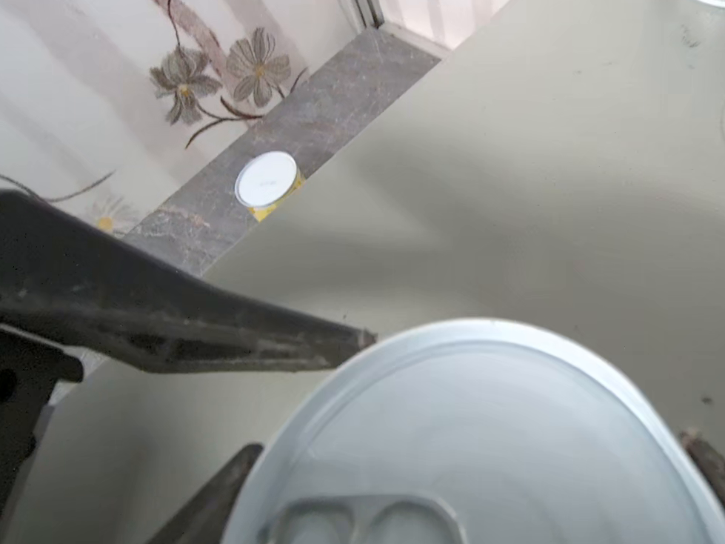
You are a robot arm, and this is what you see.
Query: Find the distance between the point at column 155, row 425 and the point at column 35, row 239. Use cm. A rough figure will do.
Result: Around 8 cm.
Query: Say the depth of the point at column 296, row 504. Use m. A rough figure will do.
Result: Around 0.08 m.
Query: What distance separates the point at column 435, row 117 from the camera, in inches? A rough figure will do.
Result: Around 8 in.
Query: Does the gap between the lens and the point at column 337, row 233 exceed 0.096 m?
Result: Yep.
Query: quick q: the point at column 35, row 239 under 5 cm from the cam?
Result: Nope.
